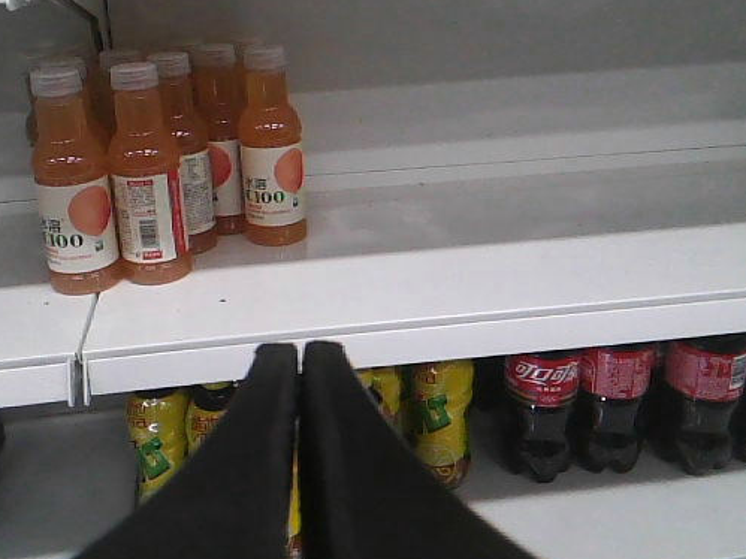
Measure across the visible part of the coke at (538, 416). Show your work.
Physical size ≈ 6.1 cm
Edges: (509, 416), (567, 416)
Size in pixels = 567 − 509 = 58 px
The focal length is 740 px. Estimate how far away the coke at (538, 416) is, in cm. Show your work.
Distance from the camera = focal length × physical size / size in pixels = 740 × 6.1 / 58 = 77.8 cm
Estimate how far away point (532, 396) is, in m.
0.805
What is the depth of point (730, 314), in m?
0.626
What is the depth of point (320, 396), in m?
0.096
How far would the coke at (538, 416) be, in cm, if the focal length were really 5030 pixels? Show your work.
Distance from the camera = focal length × physical size / size in pixels = 5030 × 6.1 / 58 = 529.0 cm
